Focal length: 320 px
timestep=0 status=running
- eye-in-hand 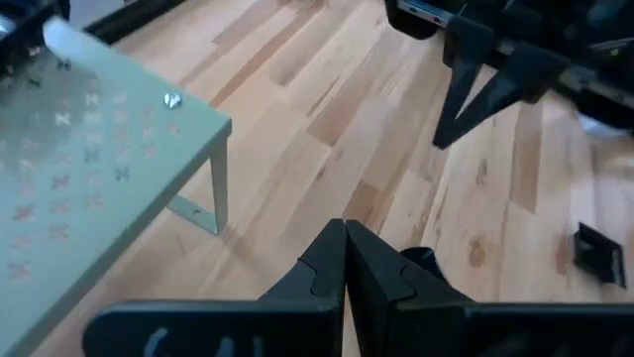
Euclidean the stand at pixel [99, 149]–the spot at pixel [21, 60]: 6.3 cm
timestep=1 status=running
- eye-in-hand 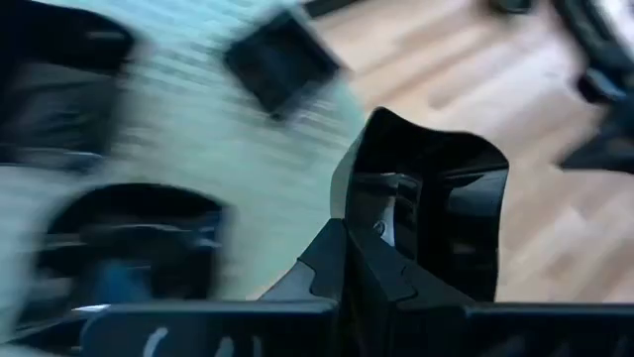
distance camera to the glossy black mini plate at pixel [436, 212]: 15.6 cm
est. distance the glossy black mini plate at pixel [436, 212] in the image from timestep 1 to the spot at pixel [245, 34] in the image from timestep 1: 16.2 cm
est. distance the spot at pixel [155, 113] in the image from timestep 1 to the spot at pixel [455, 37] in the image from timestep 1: 45.1 cm
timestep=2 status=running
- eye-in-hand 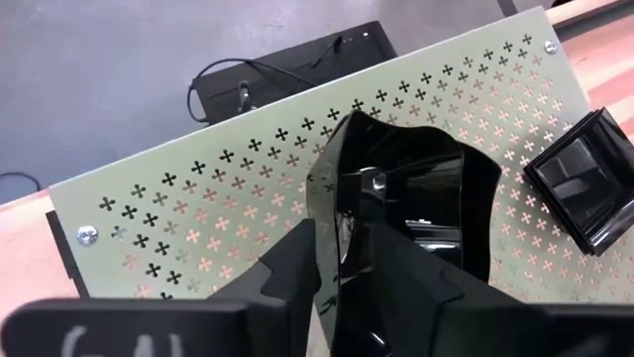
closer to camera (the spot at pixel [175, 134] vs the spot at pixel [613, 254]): The spot at pixel [613, 254]
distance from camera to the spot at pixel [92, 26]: 114.6 cm
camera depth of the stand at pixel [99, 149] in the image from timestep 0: 14.0 cm
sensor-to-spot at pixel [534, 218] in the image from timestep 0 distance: 40.4 cm
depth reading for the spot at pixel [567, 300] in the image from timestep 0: 35.4 cm
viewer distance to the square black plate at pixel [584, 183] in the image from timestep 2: 19.0 cm
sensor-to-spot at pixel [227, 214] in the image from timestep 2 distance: 17.2 cm
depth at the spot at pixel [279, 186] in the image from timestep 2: 17.8 cm
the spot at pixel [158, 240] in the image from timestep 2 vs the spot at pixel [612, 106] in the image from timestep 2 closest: The spot at pixel [158, 240] in the image from timestep 2
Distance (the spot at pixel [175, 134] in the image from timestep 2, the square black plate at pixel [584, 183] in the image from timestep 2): 118.2 cm
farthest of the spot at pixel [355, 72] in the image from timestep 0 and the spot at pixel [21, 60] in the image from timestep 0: The spot at pixel [355, 72] in the image from timestep 0
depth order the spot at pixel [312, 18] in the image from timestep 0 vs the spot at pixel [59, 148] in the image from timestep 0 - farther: The spot at pixel [312, 18] in the image from timestep 0
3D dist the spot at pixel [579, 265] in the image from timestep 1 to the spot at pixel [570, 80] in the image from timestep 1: 29.9 cm
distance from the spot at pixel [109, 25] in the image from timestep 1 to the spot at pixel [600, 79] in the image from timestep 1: 44.0 cm
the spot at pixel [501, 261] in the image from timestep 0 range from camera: 35.7 cm
